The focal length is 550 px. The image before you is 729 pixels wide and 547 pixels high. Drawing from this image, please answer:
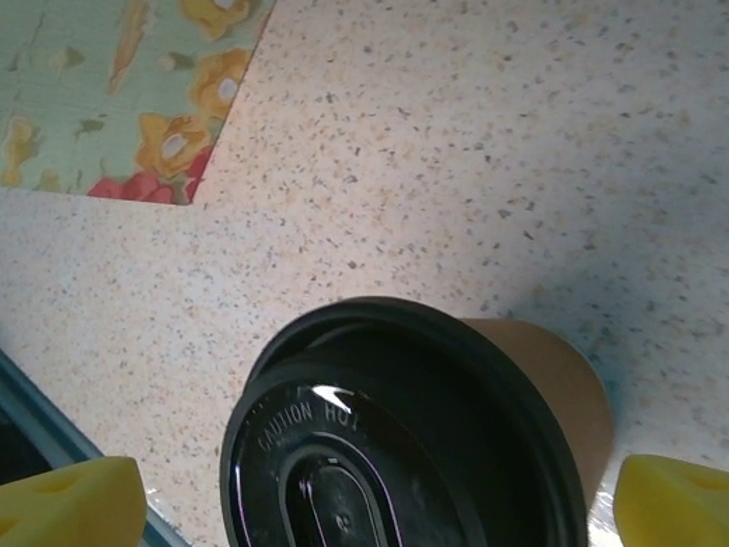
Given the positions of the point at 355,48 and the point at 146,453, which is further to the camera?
the point at 146,453

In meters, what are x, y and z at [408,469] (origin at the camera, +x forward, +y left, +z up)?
(0.097, -0.008, -0.035)

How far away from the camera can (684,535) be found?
73 mm

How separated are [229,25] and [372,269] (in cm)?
13.3

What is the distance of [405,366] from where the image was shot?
105 mm

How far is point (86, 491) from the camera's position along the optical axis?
0.077 m

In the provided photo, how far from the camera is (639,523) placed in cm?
8.5

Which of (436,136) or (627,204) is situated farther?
(436,136)

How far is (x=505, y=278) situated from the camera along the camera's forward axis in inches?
7.71

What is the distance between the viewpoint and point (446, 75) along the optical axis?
208 millimetres

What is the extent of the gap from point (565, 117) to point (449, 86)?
0.154 ft

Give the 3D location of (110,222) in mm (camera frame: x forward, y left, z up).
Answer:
(355, 164, 33)

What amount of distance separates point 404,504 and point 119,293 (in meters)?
0.299

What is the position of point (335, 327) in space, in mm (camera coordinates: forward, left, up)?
(121, 6, -12)

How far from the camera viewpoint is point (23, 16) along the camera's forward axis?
0.197 m

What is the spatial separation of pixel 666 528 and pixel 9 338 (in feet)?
1.656

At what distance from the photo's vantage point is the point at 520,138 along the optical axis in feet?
0.627

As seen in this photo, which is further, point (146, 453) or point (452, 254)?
point (146, 453)

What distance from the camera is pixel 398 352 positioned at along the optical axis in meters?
0.108

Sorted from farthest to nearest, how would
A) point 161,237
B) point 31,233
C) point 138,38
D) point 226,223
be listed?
point 31,233
point 161,237
point 226,223
point 138,38

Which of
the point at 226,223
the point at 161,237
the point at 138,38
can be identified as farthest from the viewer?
the point at 161,237

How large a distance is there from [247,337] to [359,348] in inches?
6.97

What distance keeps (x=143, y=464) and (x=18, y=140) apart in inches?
8.13
